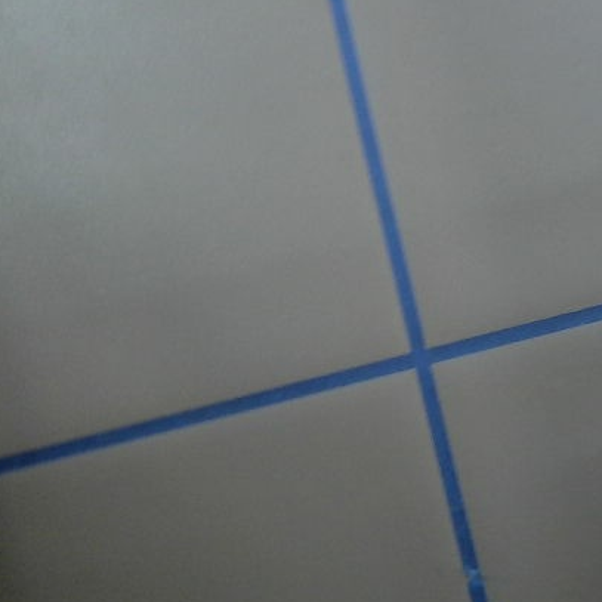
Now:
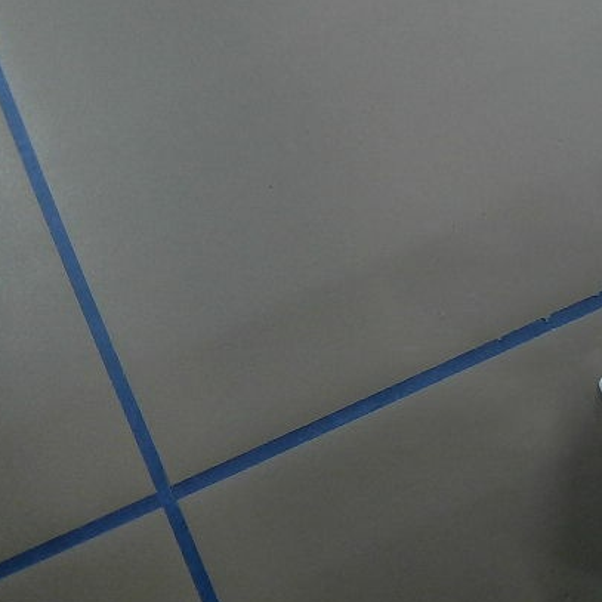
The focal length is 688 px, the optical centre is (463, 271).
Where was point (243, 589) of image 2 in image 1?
[485, 464]
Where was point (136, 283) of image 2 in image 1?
[424, 139]
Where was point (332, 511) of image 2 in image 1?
[587, 402]
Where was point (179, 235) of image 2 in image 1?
[475, 99]
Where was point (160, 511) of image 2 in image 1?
[412, 371]
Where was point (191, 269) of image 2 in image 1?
[482, 136]
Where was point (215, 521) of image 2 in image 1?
[467, 391]
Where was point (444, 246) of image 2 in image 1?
out of view
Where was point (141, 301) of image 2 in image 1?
[426, 158]
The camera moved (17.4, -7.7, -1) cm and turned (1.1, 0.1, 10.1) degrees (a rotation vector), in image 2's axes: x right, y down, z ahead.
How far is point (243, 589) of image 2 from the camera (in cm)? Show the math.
In image 1: (485, 464)
Lens distortion: small
With the camera's turn undone = (485, 464) rotated by (-1.1, -0.1, -10.1) degrees = (519, 471)
Shift in x = 519 − 243 = 276 px
Pixels from centre = 519 − 463 = 56 px
Depth = (focal length × move right − pixels from centre × move ahead) / shift = (688 × 17.4 − 56 × (-1)) / 276 = (11971.2 − (-56)) / 276 = 12027.2 / 276 = 43.6 cm
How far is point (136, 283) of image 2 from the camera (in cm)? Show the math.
In image 1: (424, 139)
Lens distortion: small
With the camera's turn undone = (424, 139) rotated by (-1.1, -0.1, -10.1) degrees = (402, 162)
Shift in x = 402 − 136 = 266 px
Pixels from centre = 402 − 463 = -61 px
Depth = (focal length × move right − pixels from centre × move ahead) / shift = (688 × 17.4 − (-61) × (-1)) / 266 = (11971.2 − 61) / 266 = 11910.2 / 266 = 44.8 cm
